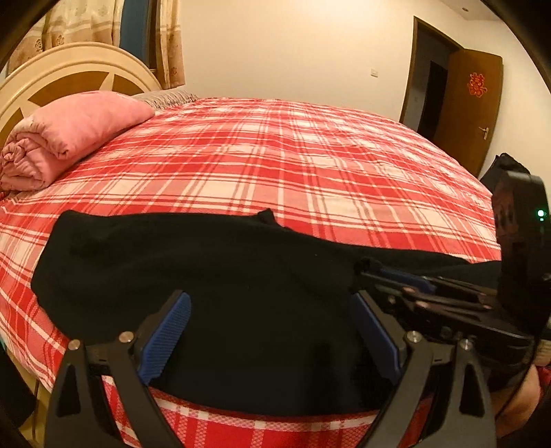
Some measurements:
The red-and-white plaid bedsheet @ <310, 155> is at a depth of 41.6 cm.
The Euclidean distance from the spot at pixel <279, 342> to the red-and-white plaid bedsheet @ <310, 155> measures 38.2 cm.
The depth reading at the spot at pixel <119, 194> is 25.8 cm.
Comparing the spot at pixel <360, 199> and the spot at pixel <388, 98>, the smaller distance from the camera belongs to the spot at pixel <360, 199>.
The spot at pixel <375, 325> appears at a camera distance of 7.9 cm.
